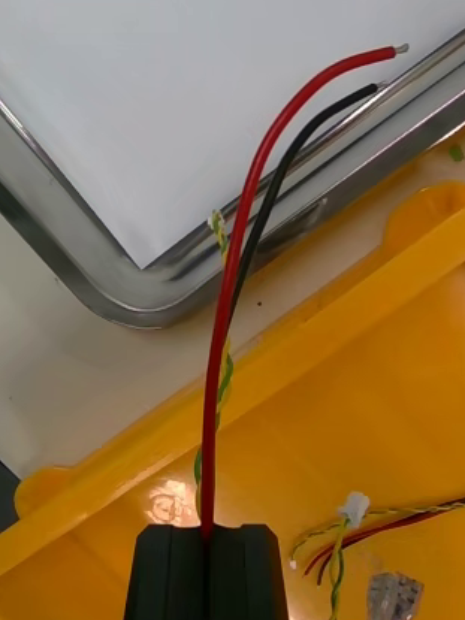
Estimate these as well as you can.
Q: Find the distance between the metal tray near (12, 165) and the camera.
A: approximately 9.5 inches
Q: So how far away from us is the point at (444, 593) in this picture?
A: approximately 13.6 inches
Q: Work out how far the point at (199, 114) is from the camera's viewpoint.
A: approximately 9.7 inches
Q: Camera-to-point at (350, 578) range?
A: approximately 13.5 inches
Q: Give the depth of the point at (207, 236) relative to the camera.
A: approximately 10.5 inches
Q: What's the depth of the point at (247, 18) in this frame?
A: approximately 9.1 inches
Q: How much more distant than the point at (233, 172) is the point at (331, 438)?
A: approximately 2.1 inches
